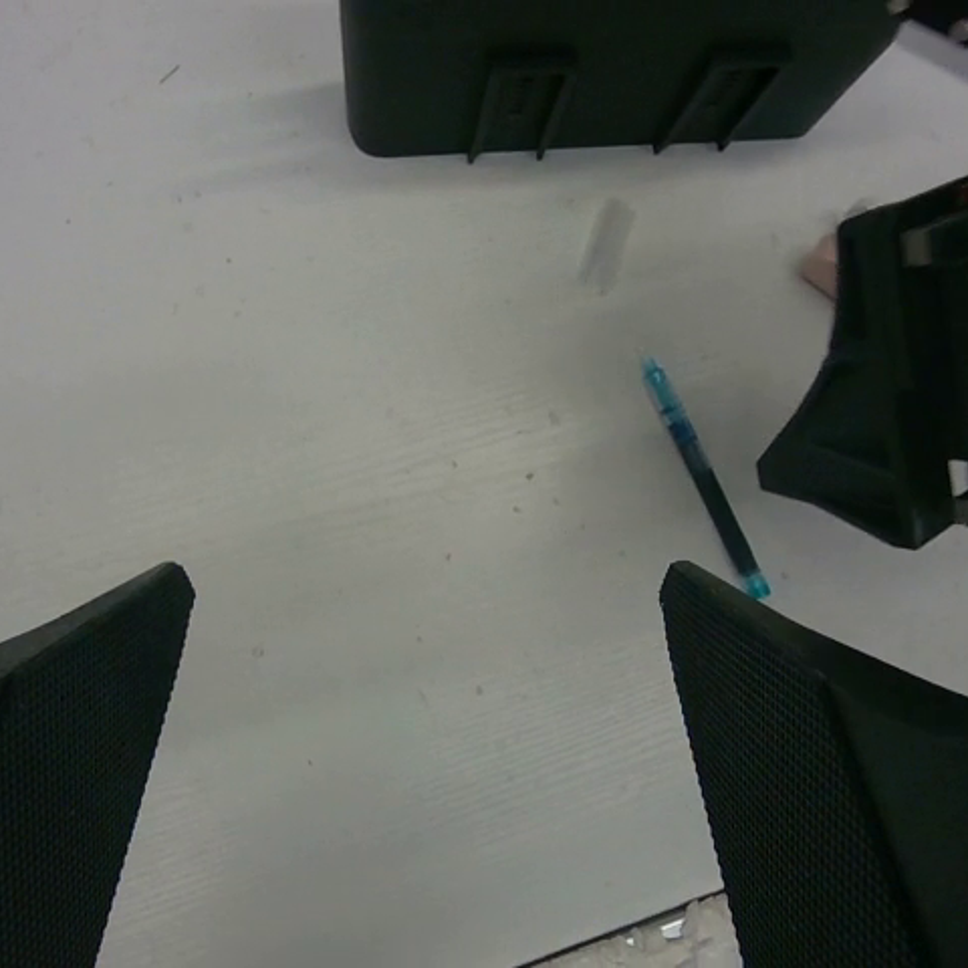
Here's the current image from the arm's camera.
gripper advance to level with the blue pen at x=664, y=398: 18 centimetres
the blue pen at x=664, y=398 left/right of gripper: right
